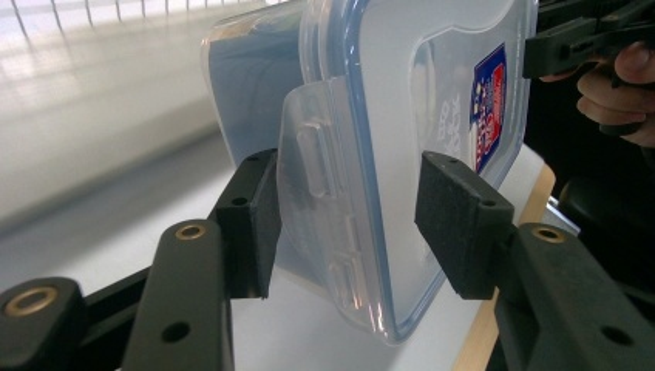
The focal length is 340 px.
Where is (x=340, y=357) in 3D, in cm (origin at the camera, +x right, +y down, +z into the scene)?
(0.9, 11.6, 22.4)

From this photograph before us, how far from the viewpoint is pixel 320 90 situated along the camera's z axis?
9.6 cm

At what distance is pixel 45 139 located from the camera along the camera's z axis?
223 mm

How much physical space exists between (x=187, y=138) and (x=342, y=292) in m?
0.191

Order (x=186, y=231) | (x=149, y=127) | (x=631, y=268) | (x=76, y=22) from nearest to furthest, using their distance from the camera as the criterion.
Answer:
(x=186, y=231), (x=149, y=127), (x=76, y=22), (x=631, y=268)

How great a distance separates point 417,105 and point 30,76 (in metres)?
0.285

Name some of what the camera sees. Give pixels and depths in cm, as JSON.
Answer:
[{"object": "container", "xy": [431, 116], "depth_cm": 15.2}]

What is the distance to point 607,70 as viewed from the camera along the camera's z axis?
0.275 m

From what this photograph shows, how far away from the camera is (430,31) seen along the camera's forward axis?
0.430 feet

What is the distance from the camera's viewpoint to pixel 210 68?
137mm

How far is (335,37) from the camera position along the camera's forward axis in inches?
3.47

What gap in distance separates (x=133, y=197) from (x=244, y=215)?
7.74 inches

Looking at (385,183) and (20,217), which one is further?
(20,217)

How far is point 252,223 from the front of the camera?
0.263 ft

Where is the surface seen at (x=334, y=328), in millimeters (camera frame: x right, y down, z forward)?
(5, 100, 234)

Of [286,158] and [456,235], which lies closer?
[456,235]

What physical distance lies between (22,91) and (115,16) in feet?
0.425

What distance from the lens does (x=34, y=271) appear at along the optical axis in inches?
7.48
